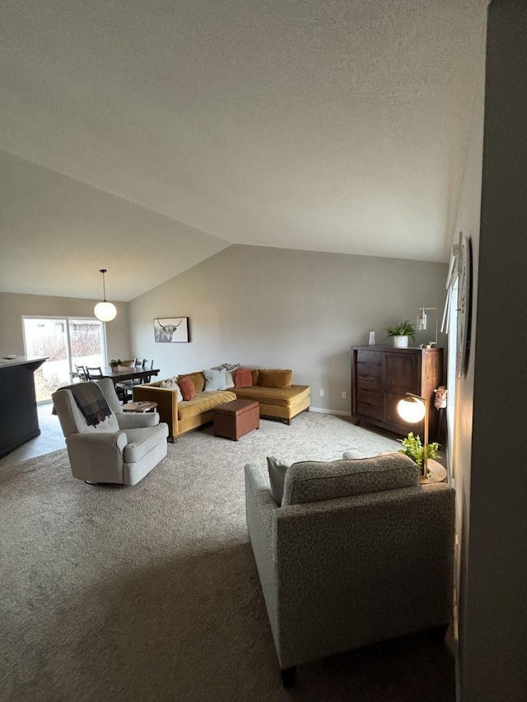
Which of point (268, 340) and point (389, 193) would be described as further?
point (268, 340)

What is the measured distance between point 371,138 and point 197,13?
96cm

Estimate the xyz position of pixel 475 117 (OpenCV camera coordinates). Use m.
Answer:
(0.84, -0.93, 1.20)

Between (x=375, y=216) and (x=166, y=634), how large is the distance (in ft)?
10.7

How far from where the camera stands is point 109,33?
119 cm

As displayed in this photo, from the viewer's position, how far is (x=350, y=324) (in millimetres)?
5121

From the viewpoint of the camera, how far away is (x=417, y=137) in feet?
4.95

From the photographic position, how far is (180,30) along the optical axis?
1.12 metres

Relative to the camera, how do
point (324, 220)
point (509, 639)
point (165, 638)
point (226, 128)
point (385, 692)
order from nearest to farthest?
1. point (509, 639)
2. point (385, 692)
3. point (165, 638)
4. point (226, 128)
5. point (324, 220)

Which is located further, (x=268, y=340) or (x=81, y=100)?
(x=268, y=340)

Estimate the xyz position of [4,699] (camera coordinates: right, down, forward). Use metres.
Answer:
(-1.06, 1.43, 1.24)

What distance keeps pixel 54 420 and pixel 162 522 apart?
4.03 m

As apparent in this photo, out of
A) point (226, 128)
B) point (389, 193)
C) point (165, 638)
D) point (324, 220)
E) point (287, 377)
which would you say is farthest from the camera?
point (287, 377)

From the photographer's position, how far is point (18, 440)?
393 cm

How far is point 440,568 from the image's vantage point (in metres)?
1.31

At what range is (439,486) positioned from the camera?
1.31 metres

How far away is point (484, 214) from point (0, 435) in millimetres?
4839

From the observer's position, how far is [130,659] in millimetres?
1384

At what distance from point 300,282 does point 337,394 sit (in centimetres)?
211

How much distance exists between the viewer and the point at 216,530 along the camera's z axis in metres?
2.27

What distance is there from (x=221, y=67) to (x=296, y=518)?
6.15ft

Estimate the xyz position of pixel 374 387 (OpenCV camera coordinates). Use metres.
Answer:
(1.57, 0.52, 4.30)

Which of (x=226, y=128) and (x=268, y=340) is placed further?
(x=268, y=340)
